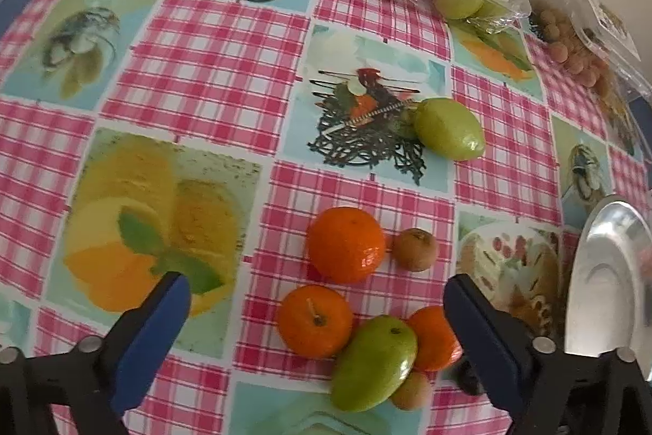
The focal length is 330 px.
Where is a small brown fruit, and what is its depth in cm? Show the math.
Pixel: (415, 247)
Edges: (408, 270), (422, 229)
Apparent size = √((422 − 408)² + (270 − 229)²) = 43 px
Actual size ≈ 2.4 cm
Distance from the camera = focal length × actual size / apparent size = 330 × 2.4 / 43 = 18.4 cm
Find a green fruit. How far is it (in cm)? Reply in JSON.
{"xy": [376, 361], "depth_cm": 13.9}
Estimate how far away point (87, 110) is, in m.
0.183
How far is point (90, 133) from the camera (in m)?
0.179
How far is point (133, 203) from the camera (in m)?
0.173
